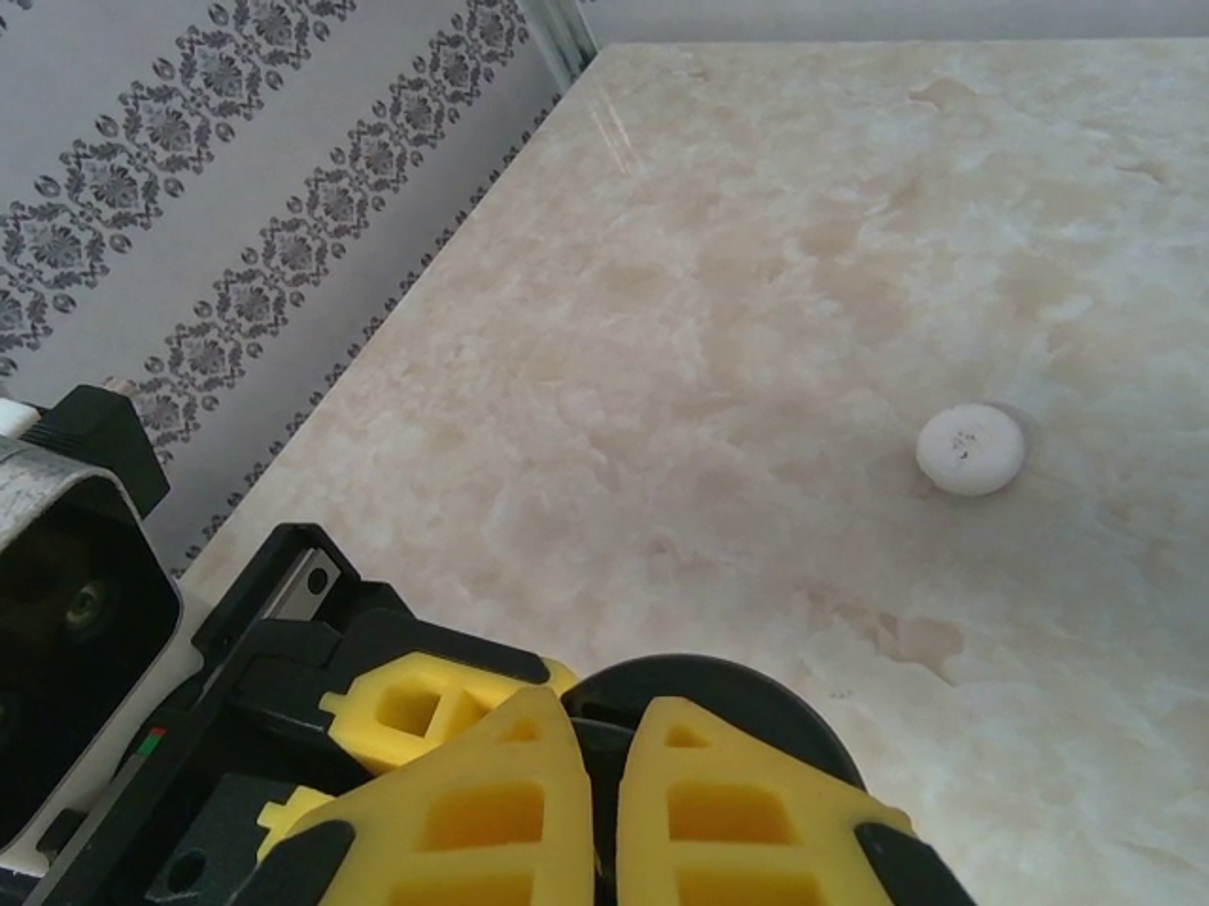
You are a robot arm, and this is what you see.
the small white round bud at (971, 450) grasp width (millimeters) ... 50
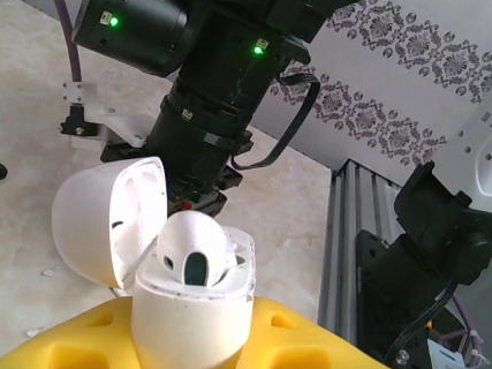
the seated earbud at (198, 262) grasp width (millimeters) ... 13
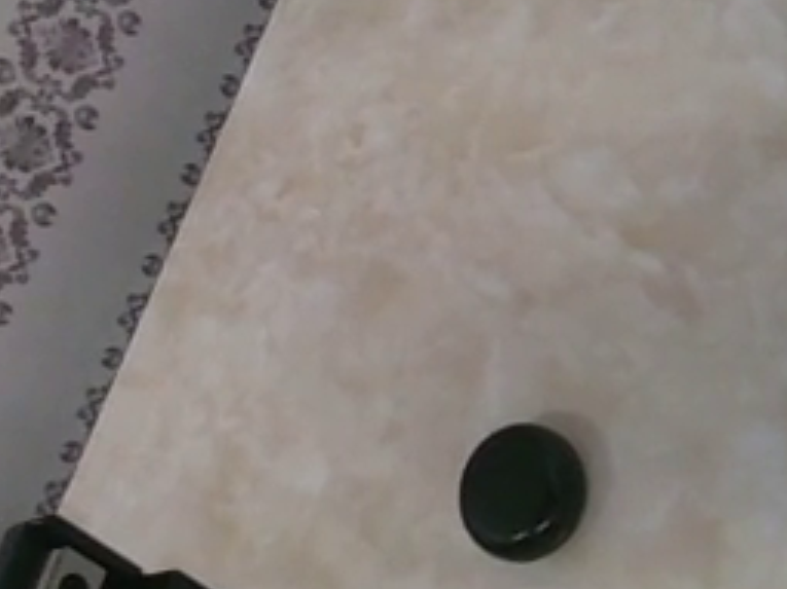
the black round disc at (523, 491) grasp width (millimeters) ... 48
